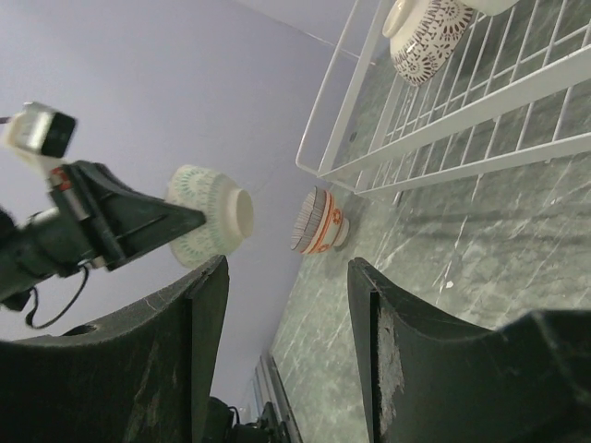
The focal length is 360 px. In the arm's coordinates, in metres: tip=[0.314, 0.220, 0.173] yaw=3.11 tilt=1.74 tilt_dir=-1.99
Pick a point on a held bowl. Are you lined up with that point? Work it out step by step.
Held bowl: at (211, 214)
Where the gripper would land if lowered vertically: right of the image
Offset right in the image ≈ -0.100 m
Offset up in the image ≈ 0.190 m
Image right, in the arm's axes = (cos(yaw), sin(yaw)) = (cos(3.11), sin(3.11)) = (-1.000, 0.032)
Image up, in the arm's axes = (-sin(yaw), cos(yaw)) = (-0.032, -1.000)
Move = offset right × image right + offset up × image up = -0.100 × (-1.000, 0.032) + 0.190 × (-0.032, -1.000) = (0.094, -0.193) m
Target = tip + move = (0.314, 0.220) + (0.094, -0.193) = (0.408, 0.027) m
Length of the move = √(0.094² + (-0.193)²) = 0.215 m
Lined up (within 0.02 m)? 0.215 ≥ 0.02, so no
